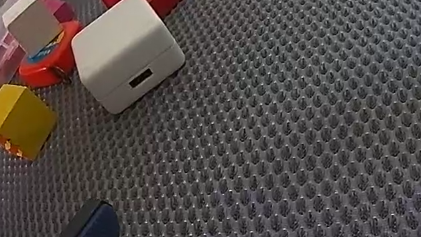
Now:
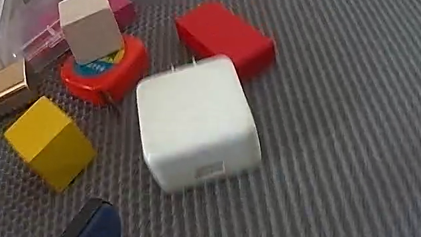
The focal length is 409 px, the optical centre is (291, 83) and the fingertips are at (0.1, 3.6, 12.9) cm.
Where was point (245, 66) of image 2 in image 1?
out of view
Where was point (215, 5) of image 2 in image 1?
out of view
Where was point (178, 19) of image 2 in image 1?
out of view
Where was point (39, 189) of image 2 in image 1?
[19, 166]
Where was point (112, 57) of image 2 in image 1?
[55, 40]
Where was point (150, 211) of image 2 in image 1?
[105, 136]
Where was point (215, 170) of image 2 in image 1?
[146, 77]
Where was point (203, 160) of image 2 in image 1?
[134, 72]
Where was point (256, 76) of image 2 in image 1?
[174, 8]
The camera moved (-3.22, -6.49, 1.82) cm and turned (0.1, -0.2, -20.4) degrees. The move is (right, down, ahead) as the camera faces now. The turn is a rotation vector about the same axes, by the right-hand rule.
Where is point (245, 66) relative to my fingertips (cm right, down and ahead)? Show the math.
Same point in image 1: out of view, so can't triangulate
Depth by eye ≈ 21.8 cm
Right of the camera = (x - centre x) * depth / focal length = (245 - 291) * 21.8 / 409 = -2.5 cm
Down from the camera = (y - centre y) * depth / focal length = (66 - 83) * 21.8 / 409 = -0.9 cm
Offset = (right, down, depth) - fingertips = (-2.5, -0.9, 21.8) - (0.1, 3.6, 12.9) = (-2.6, -4.5, 8.9) cm
Is that point where the fingertips would close? no
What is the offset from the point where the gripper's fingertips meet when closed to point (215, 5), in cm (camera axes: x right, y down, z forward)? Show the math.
Same point in image 1: out of view, so can't triangulate
Depth by eye ≈ 24.6 cm
Right of the camera ≈ -4.7 cm
Down from the camera ≈ -4.8 cm
Offset = (right, down, depth) - fingertips = (-4.7, -4.8, 24.6) - (0.1, 3.6, 12.9) = (-4.8, -8.4, 11.7) cm
Is that point where the fingertips would close? no
